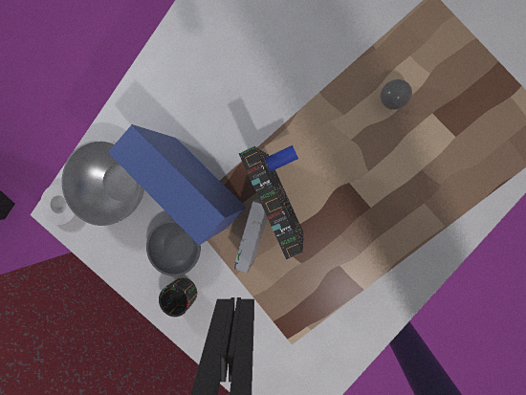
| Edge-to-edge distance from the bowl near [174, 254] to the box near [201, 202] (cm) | 3.4 cm |
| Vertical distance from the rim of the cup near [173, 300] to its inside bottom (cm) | 3.4 cm |
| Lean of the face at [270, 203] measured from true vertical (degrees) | 90 deg |
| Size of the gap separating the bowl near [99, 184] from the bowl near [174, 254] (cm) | 4.1 cm |
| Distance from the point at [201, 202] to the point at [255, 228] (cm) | 9.6 cm |
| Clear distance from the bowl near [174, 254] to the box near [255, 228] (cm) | 6.6 cm |
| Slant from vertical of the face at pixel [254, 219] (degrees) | 90 deg |
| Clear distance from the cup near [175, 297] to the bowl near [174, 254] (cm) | 1.0 cm |
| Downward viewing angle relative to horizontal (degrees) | 81 deg |
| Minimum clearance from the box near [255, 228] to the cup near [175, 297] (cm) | 9.7 cm |
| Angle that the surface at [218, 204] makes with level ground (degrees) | 89 deg |
